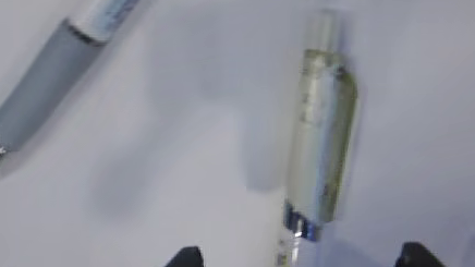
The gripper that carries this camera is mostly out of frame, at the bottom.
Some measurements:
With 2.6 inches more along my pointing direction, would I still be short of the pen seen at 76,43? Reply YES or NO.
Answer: NO
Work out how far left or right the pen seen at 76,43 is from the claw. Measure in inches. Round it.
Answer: left: 2
